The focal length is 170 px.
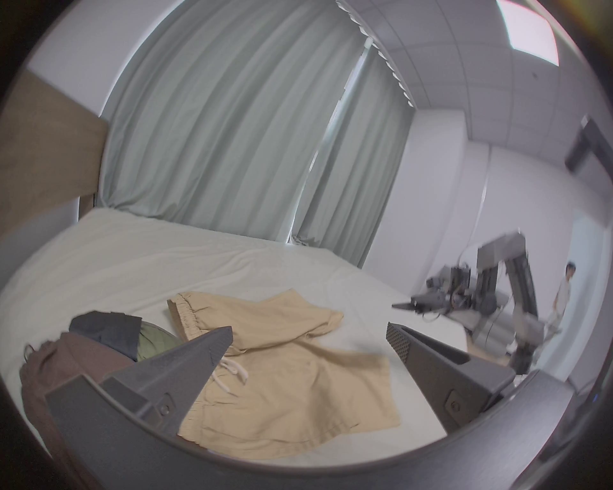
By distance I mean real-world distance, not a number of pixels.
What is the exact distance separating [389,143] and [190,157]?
2.172 metres

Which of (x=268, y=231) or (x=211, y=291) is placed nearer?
(x=211, y=291)

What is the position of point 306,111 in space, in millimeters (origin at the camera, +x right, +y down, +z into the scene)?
(4, -1053, 1081)

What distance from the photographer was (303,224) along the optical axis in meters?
1.566

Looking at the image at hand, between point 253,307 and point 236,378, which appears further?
point 253,307

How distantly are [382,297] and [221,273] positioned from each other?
2.921ft

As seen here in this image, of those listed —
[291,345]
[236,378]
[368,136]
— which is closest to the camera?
[236,378]

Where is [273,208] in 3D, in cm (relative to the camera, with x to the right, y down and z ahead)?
(-26.2, -29.6, 128.8)

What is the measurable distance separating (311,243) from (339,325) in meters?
1.207

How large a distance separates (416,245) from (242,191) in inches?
83.50

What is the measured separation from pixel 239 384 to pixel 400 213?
2.451 meters

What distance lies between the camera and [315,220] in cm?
157.5

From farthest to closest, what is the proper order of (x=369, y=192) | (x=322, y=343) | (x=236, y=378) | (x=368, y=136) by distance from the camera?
1. (x=369, y=192)
2. (x=368, y=136)
3. (x=322, y=343)
4. (x=236, y=378)

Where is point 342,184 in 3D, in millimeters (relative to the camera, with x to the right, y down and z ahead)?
(355, -605, 1574)

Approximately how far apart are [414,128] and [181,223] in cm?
316.0

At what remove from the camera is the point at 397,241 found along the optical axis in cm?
210.6

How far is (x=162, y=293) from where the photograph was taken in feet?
1.100

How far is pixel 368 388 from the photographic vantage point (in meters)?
0.295

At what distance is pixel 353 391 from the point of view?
28.1 cm

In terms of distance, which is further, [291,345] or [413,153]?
[413,153]

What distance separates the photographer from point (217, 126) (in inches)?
31.89

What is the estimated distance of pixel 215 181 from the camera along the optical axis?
0.952 m

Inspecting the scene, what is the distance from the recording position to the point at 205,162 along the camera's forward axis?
34.77 inches
